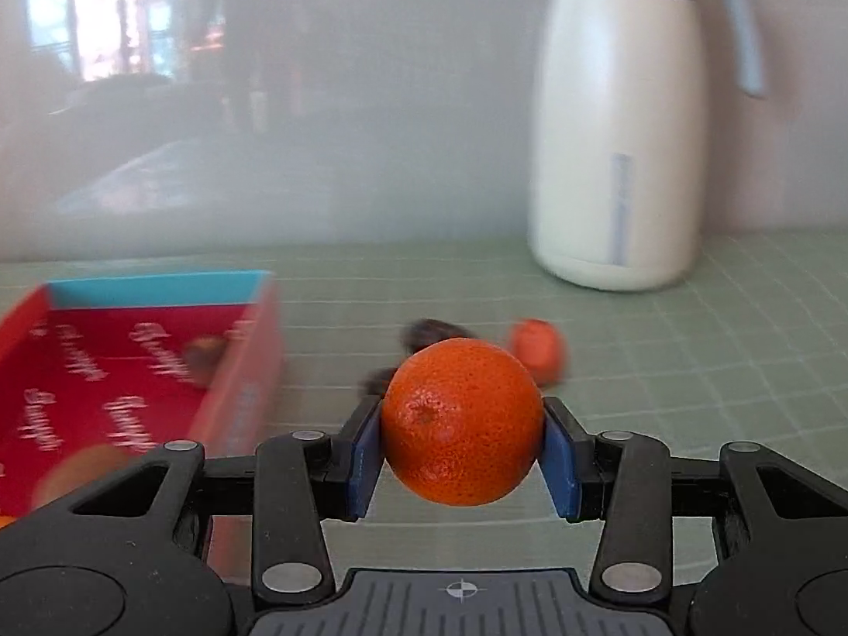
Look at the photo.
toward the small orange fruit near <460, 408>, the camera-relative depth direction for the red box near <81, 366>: closer
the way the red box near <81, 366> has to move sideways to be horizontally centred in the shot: right.
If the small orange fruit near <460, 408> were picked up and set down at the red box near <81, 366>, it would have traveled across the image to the left.
